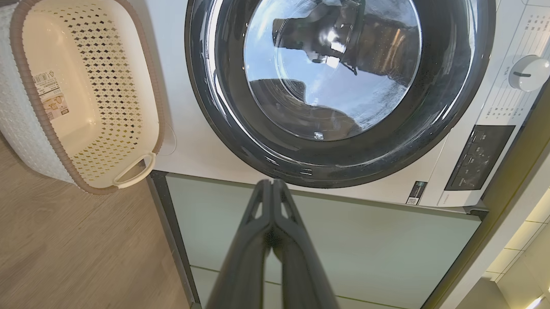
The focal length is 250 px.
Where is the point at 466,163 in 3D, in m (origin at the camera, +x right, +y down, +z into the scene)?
(0.379, 0.018, 0.496)

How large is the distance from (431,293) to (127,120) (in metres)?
0.92

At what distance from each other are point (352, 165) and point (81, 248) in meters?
0.58

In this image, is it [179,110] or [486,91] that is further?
[179,110]

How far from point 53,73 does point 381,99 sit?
1.890 ft

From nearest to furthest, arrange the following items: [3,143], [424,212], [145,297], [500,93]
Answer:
[3,143] < [500,93] < [424,212] < [145,297]

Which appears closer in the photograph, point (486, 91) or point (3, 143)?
point (3, 143)

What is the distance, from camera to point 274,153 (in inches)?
20.21

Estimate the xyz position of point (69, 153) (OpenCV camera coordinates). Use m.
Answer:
(-0.384, -0.002, 0.463)

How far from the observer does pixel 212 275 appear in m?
0.84

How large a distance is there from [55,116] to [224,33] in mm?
326

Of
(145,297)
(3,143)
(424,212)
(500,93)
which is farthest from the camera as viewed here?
(145,297)

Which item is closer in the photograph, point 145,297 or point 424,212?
point 424,212

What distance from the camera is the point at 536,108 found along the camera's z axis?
16.68 inches

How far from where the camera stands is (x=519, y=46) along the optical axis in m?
0.39

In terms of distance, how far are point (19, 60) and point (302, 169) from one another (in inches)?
17.52

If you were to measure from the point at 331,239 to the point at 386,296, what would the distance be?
287 millimetres

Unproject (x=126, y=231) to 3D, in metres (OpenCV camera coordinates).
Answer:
(-0.391, 0.204, 0.665)

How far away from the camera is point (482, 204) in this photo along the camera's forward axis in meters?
0.56

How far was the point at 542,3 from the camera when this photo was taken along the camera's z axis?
0.35m

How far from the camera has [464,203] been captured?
0.55 m

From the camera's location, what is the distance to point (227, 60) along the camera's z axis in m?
0.46

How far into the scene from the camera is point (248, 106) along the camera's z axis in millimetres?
510
